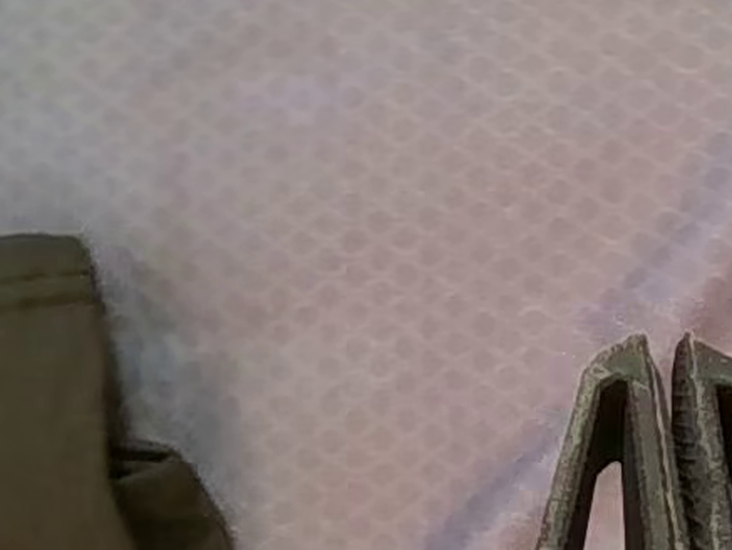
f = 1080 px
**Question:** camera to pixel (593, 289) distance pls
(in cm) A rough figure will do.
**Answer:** Looks like 26 cm.

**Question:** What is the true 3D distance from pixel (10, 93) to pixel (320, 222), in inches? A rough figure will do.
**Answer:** Around 4 in, point to point.

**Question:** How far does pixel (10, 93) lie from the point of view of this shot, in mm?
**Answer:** It's about 318 mm away.

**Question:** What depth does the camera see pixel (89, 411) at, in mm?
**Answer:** 289 mm, roughly.

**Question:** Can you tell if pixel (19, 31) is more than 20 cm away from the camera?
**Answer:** yes

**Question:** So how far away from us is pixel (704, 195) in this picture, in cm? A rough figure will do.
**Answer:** About 26 cm.

